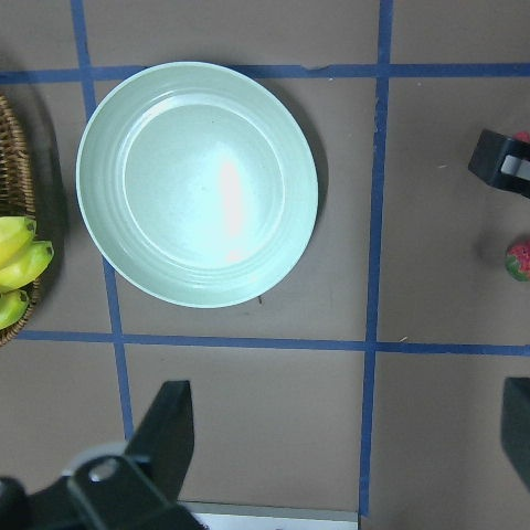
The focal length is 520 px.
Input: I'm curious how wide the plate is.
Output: Approximately 19.4 centimeters.
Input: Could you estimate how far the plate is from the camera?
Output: Approximately 42.8 centimeters.
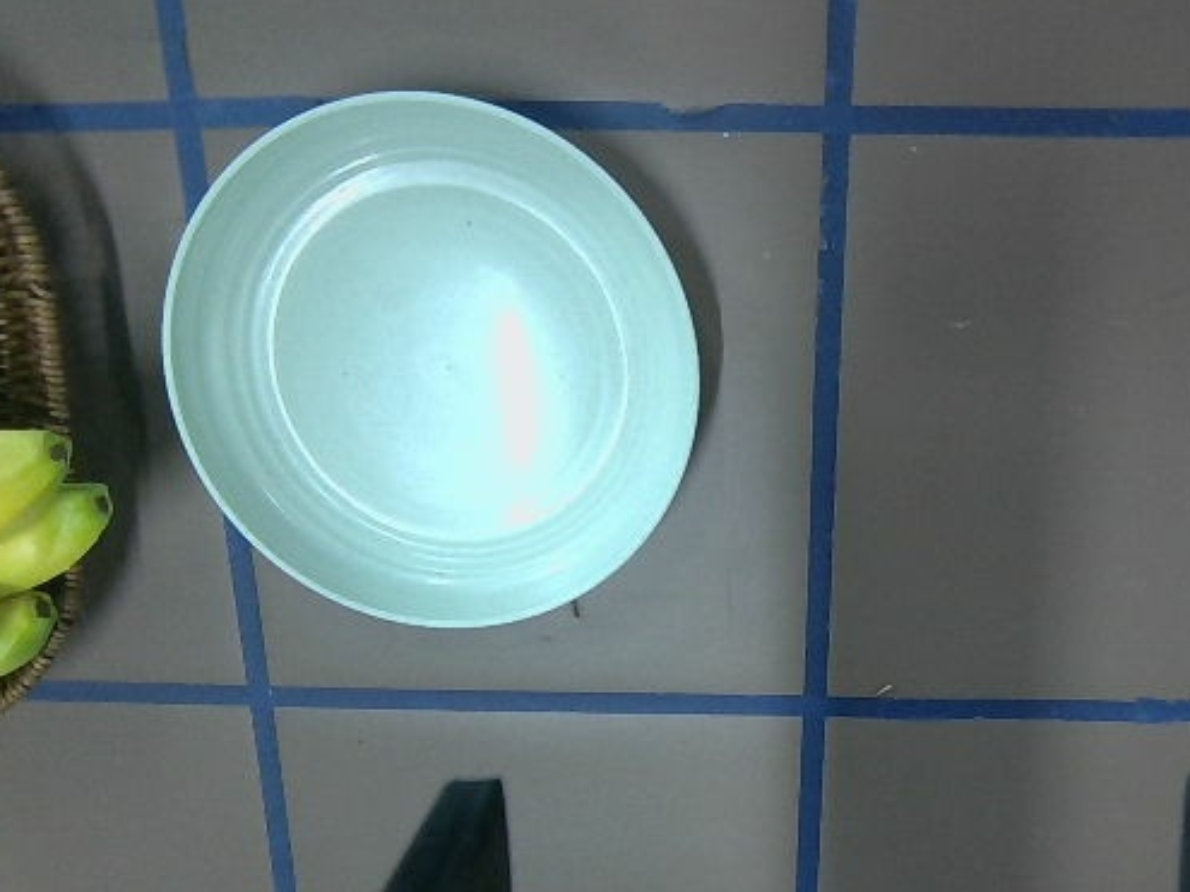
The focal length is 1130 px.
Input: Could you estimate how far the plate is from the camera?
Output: Approximately 42.9 centimeters.
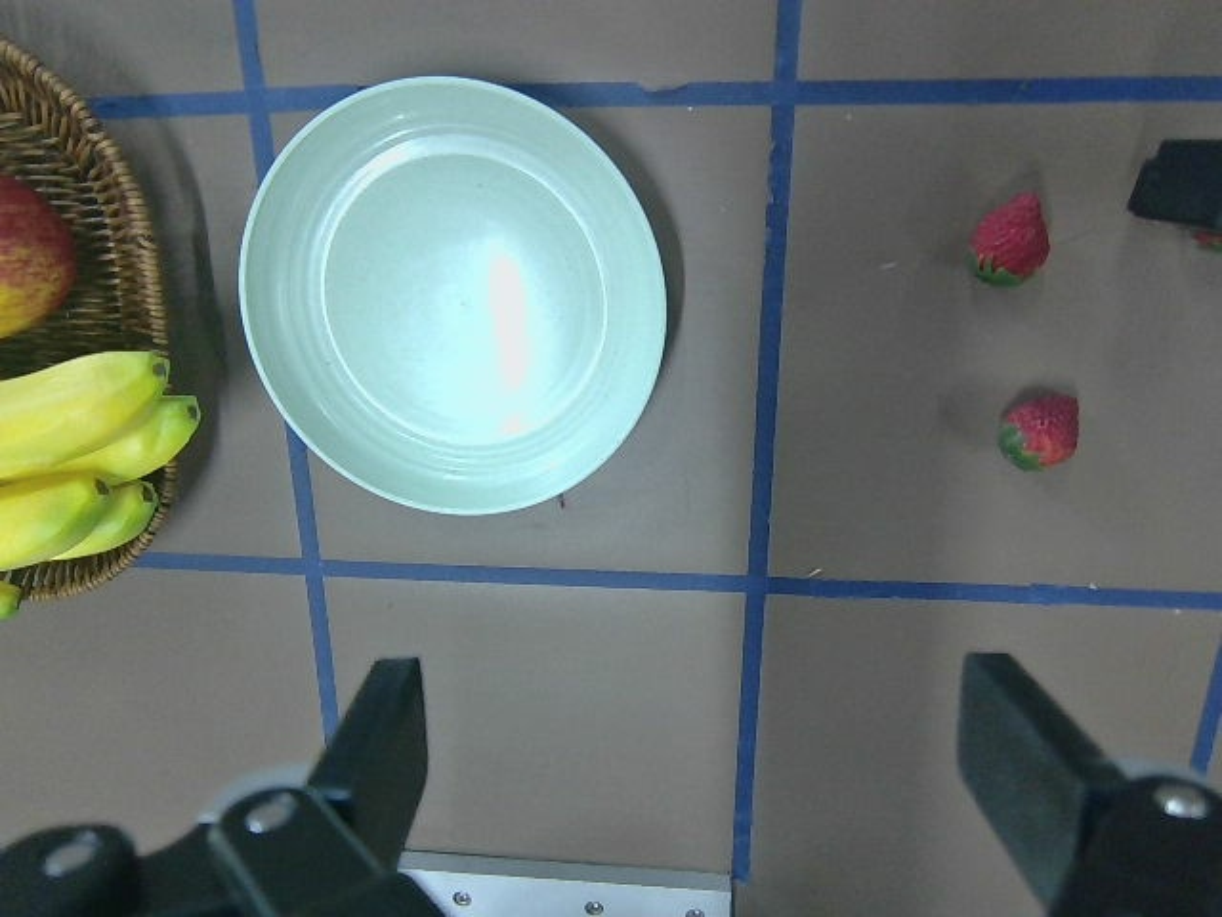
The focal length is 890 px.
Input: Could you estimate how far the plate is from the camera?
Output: Approximately 41.8 centimeters.
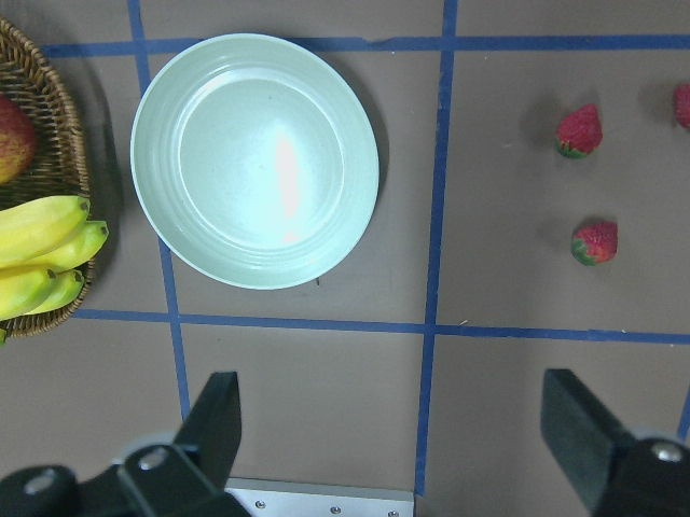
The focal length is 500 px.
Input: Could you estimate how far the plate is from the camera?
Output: Approximately 40.5 centimeters.
